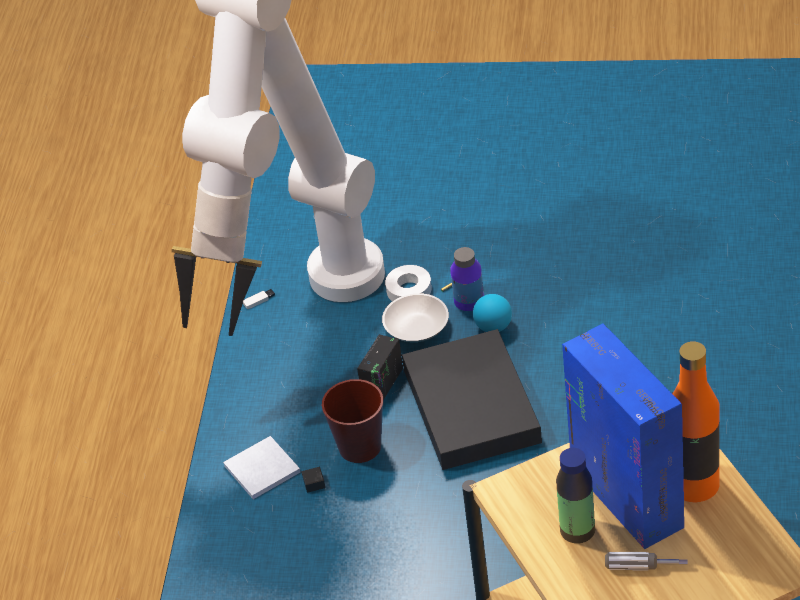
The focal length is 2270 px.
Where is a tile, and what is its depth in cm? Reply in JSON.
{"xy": [261, 467], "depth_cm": 313.7}
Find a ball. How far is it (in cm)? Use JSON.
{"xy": [492, 313], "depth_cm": 324.9}
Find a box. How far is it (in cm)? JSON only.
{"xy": [382, 363], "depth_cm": 318.4}
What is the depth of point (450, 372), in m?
3.194
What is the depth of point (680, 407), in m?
2.549
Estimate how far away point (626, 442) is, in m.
2.586
